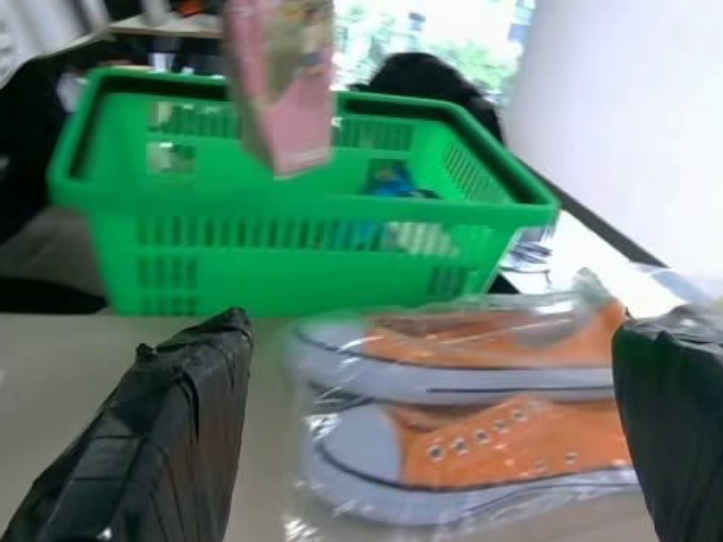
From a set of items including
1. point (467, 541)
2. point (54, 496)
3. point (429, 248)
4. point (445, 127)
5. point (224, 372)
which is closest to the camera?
point (54, 496)

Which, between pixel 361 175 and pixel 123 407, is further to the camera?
pixel 361 175

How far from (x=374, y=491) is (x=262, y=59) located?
0.266 metres

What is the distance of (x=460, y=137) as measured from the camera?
666 millimetres

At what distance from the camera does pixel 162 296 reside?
0.472 metres

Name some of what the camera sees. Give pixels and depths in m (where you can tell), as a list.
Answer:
- pink packet (283, 40): 0.396 m
- green basket (296, 213)

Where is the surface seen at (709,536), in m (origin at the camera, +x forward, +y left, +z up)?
(0.071, -0.041, -0.031)

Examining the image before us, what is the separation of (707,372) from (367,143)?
0.647m

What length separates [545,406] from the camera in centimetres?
36.9

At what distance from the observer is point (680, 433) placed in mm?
77

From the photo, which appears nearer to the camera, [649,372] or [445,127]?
[649,372]

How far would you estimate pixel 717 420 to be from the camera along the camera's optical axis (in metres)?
0.070

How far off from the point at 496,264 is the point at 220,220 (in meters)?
0.233

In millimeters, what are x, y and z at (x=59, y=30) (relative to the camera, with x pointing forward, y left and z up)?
(333, 159, 126)

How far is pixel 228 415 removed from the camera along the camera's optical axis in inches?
3.37

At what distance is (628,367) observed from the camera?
93 millimetres

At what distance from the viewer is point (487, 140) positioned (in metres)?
0.620

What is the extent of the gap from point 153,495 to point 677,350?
0.065 meters
